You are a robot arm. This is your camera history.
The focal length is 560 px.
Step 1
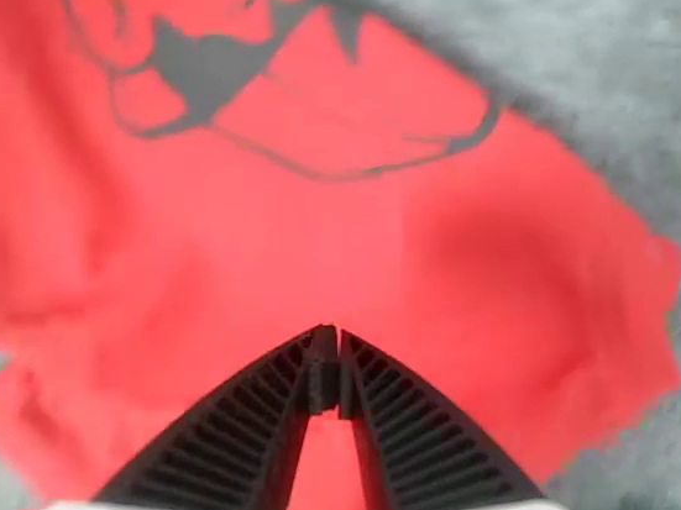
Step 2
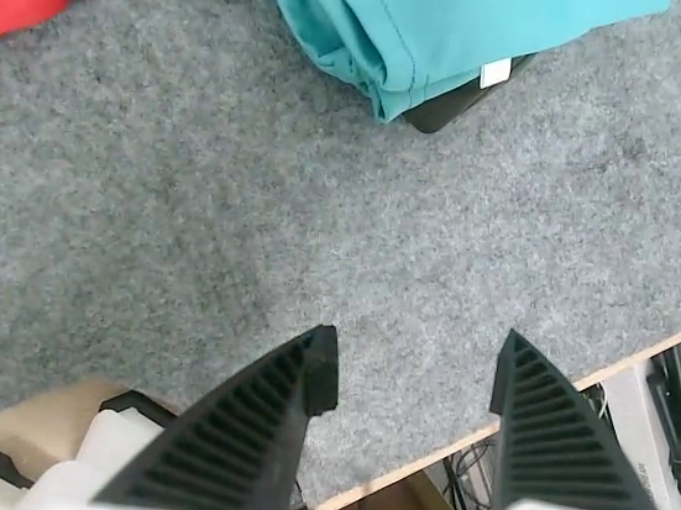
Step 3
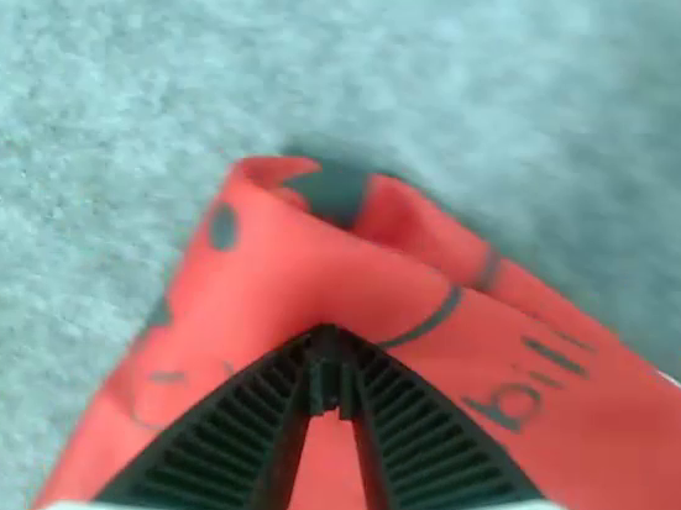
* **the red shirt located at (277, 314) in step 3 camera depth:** 13.0 cm
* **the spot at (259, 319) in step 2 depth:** 23.8 cm
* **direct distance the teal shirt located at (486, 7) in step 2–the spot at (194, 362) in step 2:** 17.7 cm
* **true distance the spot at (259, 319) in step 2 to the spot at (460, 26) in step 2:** 13.9 cm
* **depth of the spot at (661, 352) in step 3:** 14.9 cm
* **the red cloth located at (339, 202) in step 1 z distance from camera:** 17.0 cm
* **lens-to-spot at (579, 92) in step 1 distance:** 15.8 cm
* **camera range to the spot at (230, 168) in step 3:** 13.6 cm
